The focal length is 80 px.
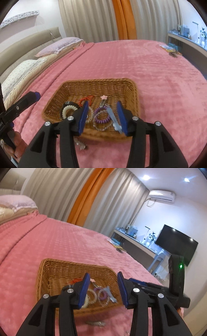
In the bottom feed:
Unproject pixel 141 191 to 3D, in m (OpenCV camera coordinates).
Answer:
(1.193, -1.951, 1.975)

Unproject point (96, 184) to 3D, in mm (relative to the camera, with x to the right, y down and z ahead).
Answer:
(-161, -1553, 1482)

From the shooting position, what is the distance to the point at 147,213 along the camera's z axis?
2.030 metres

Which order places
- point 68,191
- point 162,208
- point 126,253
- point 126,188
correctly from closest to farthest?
1. point 126,253
2. point 68,191
3. point 162,208
4. point 126,188

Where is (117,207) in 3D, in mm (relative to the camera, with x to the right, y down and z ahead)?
(371, -1201, 2016)

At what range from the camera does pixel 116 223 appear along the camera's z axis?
2.237 meters

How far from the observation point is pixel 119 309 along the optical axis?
0.245 m

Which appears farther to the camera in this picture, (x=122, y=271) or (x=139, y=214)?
(x=139, y=214)

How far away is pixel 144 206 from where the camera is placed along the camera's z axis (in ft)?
6.978

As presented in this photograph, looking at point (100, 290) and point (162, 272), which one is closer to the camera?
point (100, 290)

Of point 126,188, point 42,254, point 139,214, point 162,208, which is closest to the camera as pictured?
point 42,254

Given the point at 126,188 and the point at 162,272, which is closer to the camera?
the point at 162,272

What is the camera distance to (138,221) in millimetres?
2274

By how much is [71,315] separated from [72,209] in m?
1.952

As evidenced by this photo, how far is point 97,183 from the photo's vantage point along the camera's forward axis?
1.463 meters

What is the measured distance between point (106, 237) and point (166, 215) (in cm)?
167.3

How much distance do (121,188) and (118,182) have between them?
0.195m

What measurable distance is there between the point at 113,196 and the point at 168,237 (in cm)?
164.4

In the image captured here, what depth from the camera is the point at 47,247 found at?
37.7cm

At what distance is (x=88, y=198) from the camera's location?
1610 millimetres

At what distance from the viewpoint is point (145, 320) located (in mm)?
39

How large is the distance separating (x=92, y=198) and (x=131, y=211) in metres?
1.225

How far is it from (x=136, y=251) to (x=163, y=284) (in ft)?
3.450
